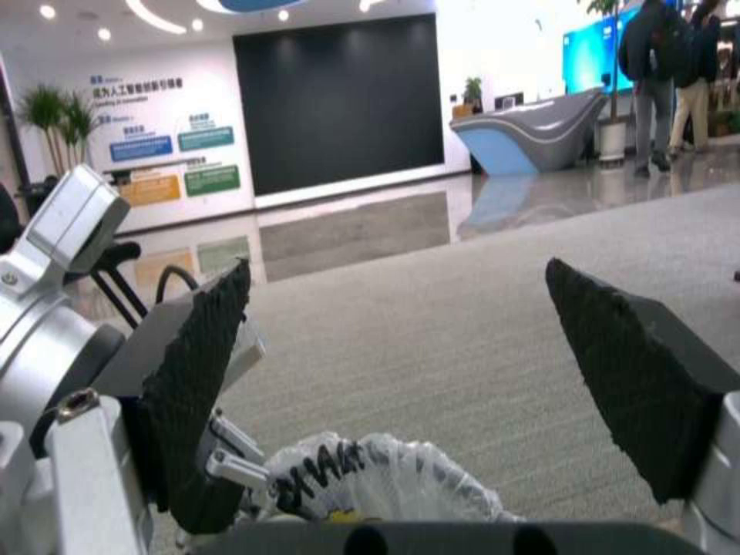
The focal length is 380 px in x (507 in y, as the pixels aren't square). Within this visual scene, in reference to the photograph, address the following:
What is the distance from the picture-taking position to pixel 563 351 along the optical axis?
132.5 cm

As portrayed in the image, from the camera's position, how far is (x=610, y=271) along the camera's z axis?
74.16 inches

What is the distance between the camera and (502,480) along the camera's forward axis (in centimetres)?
86.8

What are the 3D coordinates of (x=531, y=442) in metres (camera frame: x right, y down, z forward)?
(0.416, 0.315, 0.962)

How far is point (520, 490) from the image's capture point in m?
0.83

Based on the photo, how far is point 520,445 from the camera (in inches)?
37.72

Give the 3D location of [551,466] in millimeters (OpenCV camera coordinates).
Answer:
(428, 332, 879)

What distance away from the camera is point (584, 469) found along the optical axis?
2.795 feet

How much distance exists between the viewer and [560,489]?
81.7cm

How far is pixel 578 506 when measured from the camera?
769 mm

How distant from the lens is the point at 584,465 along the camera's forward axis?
2.825 ft
